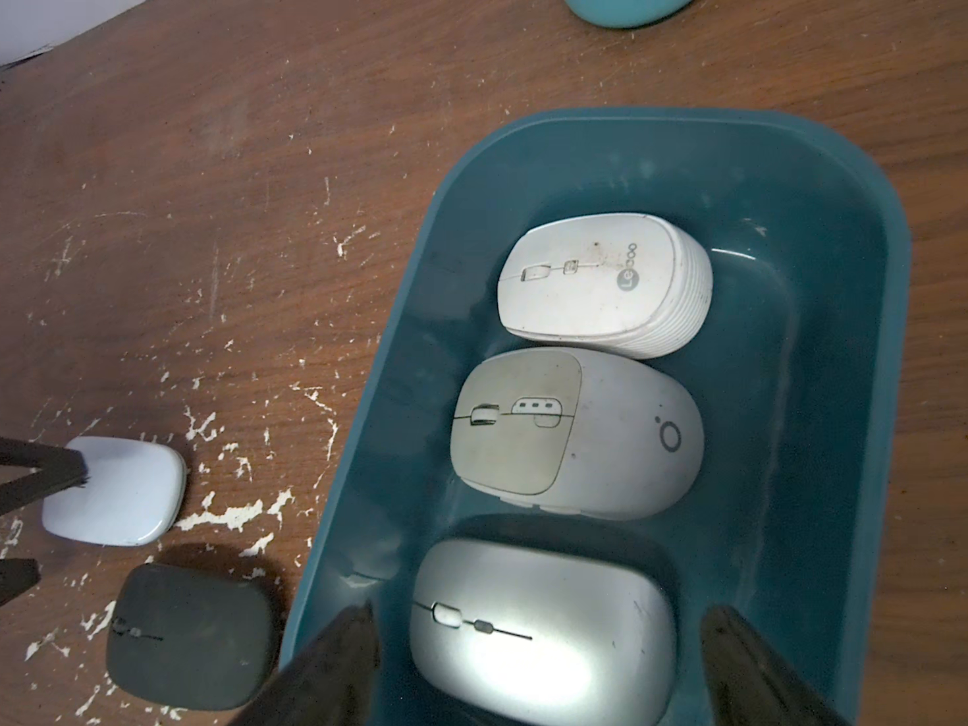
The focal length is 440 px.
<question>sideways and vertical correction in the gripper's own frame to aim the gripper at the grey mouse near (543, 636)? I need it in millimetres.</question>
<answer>4 mm to the right / 62 mm down</answer>
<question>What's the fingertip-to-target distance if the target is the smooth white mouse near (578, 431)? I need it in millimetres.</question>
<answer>around 79 mm</answer>
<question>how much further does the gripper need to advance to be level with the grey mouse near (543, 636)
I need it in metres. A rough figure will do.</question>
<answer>around 0.04 m</answer>
